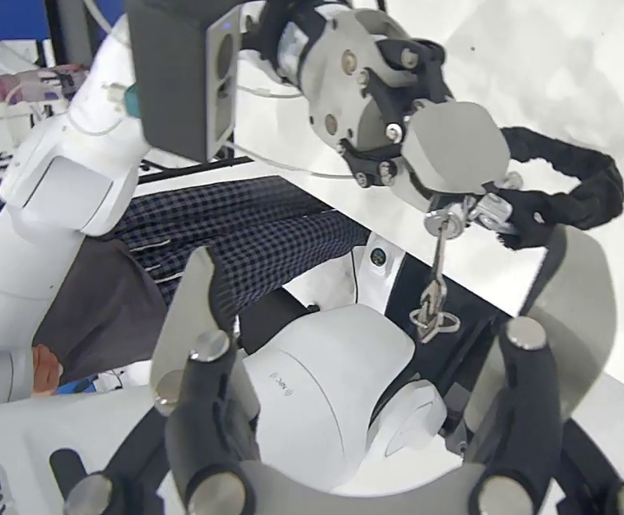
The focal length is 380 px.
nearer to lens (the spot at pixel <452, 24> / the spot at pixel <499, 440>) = The spot at pixel <499, 440>.
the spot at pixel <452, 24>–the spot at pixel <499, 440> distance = 47.9 cm.
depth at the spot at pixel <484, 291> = 50.8 cm.
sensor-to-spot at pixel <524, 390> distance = 7.0 cm.
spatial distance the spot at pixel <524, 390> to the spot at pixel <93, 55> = 112.7 cm.
